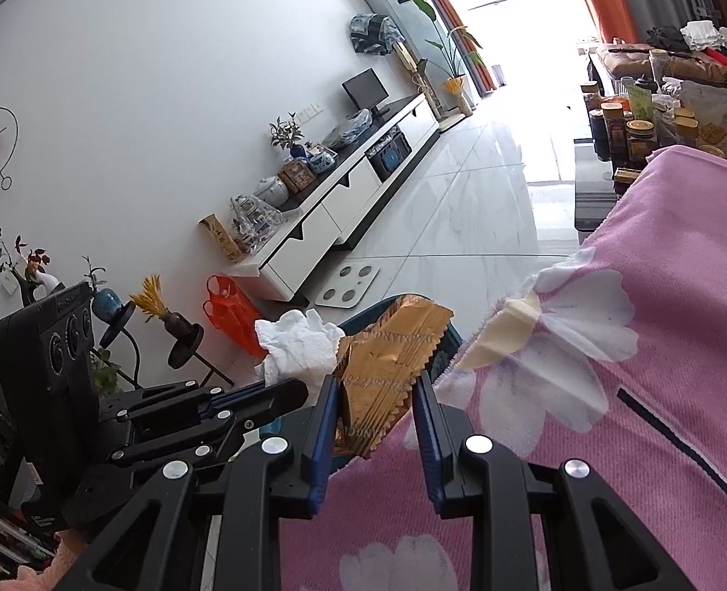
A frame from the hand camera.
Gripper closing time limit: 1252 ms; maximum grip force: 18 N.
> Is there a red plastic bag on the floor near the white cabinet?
Yes, a red plastic bag is on the floor near the white cabinet.
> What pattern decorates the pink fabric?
The pink fabric is decorated with large white flowers.
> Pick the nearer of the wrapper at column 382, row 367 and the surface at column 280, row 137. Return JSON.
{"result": "wrapper at column 382, row 367"}
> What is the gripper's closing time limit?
The gripper's closing time limit is 1252 ms.
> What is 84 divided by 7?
84 divided by 7 is 12.
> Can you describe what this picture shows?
A black gripper holds a crumpled golden-brown wrapper above a bin, beside pink floral fabric in a tiled room with a long, low white cabinet.
